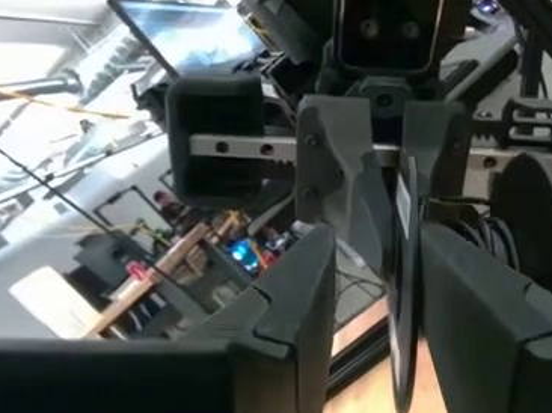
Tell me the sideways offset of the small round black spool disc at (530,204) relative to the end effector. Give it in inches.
My estimate is 1.6 inches to the right.
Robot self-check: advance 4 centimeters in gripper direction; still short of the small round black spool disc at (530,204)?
no
